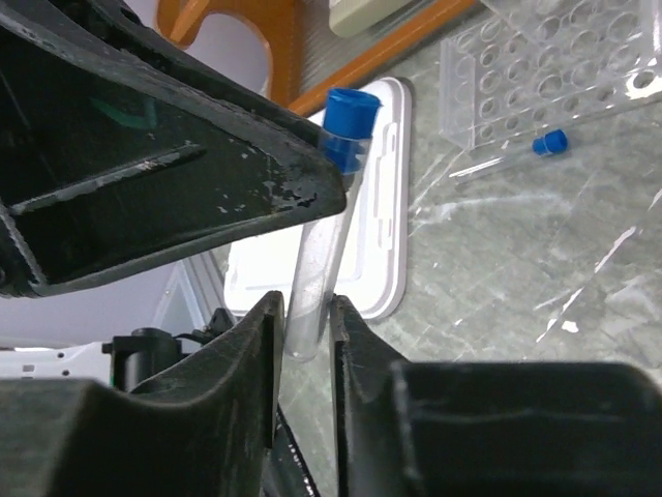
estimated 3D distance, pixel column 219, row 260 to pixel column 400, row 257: 35.0 cm
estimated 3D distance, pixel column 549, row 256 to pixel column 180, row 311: 57.9 cm
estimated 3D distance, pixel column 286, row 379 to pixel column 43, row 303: 45.2 cm
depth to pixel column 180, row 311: 70.7 cm
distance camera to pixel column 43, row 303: 67.7 cm
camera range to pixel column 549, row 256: 27.3 cm
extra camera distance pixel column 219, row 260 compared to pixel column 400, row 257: 27.7 cm
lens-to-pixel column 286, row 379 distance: 46.1 cm
